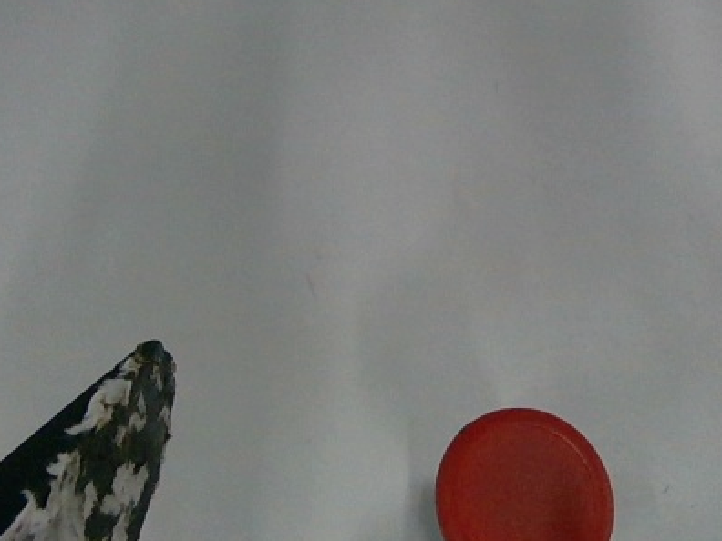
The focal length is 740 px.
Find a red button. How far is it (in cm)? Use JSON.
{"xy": [524, 501], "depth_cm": 15.9}
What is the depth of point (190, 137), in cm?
30.8
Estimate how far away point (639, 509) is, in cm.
22.2
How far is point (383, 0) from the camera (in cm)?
35.3
